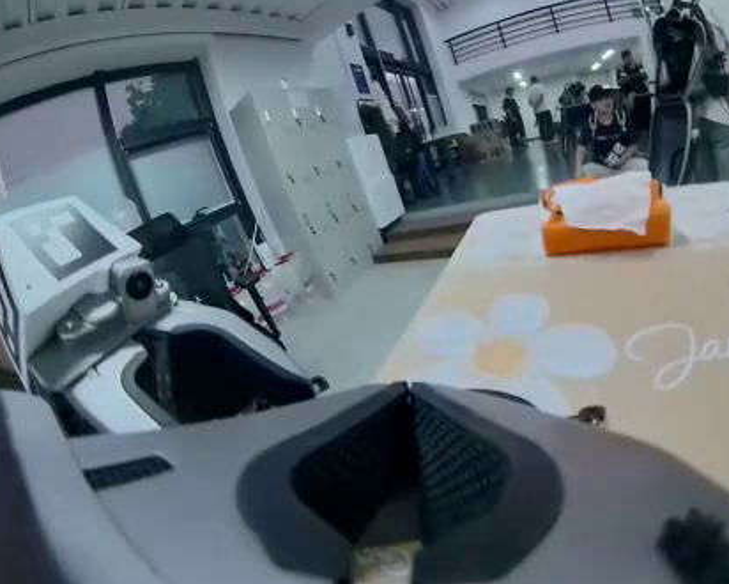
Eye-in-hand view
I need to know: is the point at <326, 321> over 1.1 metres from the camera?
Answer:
yep
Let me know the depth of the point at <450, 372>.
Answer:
about 0.21 metres
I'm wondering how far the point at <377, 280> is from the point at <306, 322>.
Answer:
about 0.69 metres
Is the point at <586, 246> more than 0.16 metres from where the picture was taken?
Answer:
yep
